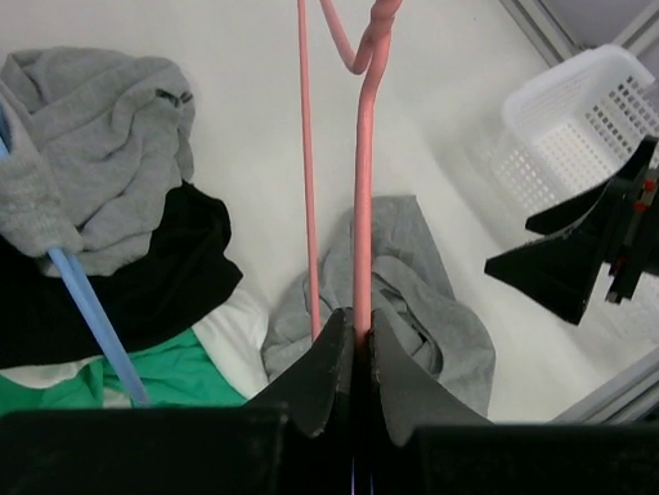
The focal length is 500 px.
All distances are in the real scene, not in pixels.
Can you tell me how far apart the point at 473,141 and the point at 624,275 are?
1.190 feet

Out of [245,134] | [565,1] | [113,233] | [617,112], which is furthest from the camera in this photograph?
[565,1]

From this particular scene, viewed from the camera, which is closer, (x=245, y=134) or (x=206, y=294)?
(x=206, y=294)

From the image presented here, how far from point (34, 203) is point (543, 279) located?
1.014 feet

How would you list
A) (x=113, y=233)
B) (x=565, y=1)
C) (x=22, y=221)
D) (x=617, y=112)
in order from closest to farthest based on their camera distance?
1. (x=22, y=221)
2. (x=113, y=233)
3. (x=617, y=112)
4. (x=565, y=1)

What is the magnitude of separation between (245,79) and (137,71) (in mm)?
133

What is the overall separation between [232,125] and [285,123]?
2.37 inches

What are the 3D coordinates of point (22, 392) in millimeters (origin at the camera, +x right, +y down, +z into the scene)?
(-195, 92, 326)

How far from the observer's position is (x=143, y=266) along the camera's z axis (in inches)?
14.06

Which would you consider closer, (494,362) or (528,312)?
(494,362)

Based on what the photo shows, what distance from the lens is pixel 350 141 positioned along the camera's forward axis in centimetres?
59.6

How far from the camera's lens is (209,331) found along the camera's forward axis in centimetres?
39.0

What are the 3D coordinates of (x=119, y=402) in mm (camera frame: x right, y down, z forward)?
(-156, 115, 378)

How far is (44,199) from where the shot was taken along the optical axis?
0.146m

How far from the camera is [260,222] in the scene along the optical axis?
20.72 inches

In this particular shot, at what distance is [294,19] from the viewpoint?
0.649 metres

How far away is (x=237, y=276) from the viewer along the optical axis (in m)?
0.442

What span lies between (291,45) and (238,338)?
0.392 metres

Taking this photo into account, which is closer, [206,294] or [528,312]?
[206,294]

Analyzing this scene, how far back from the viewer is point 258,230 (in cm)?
52.2

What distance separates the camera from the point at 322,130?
1.941 ft

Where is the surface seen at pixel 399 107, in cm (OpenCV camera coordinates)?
(8.9, -17.7, 63.7)

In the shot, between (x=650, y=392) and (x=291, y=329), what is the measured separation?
432 millimetres
